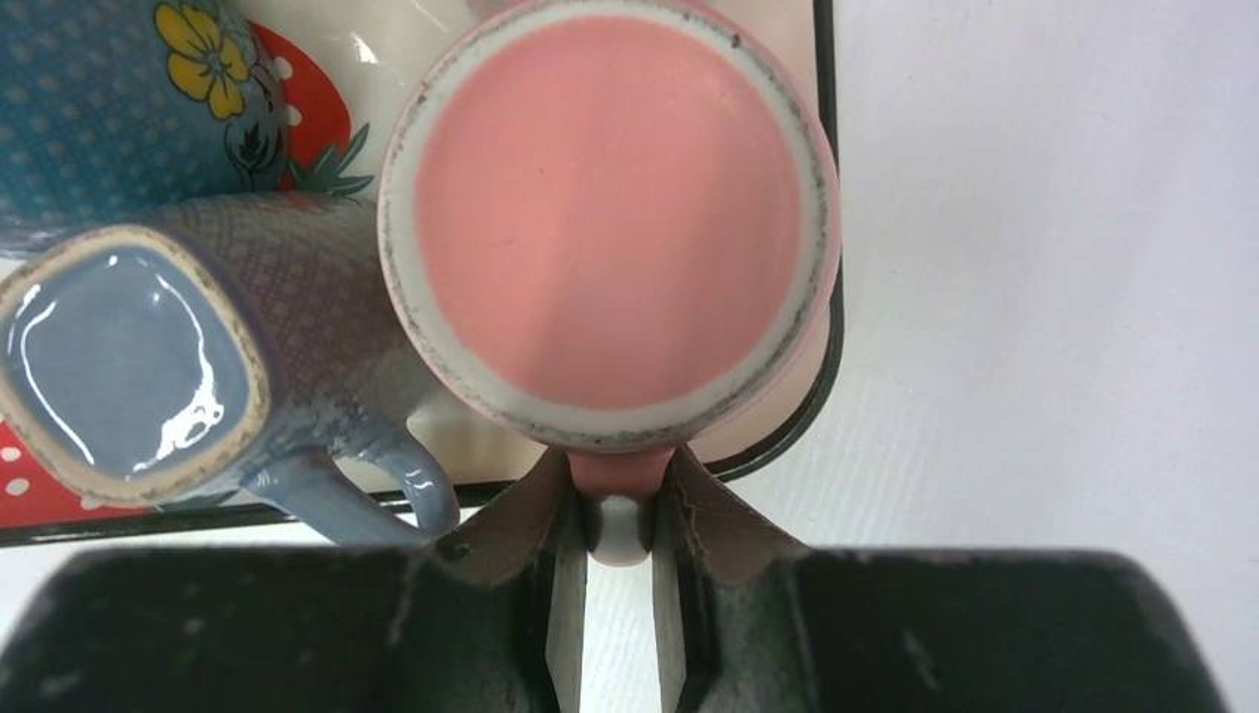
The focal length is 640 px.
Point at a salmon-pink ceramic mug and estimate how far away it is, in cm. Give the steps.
Location: (609, 222)
Edges: (445, 55), (772, 383)
Apparent size = sqrt((772 - 445)^2 + (383 - 55)^2) = 463 px
Real size ≈ 5.9 cm
Depth = focal length * real size / apparent size = 640 * 5.9 / 463 = 8.2 cm
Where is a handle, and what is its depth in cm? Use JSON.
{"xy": [303, 486], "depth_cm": 12.3}
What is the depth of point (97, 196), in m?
0.130
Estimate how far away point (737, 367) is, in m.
0.083
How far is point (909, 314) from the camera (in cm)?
19.1
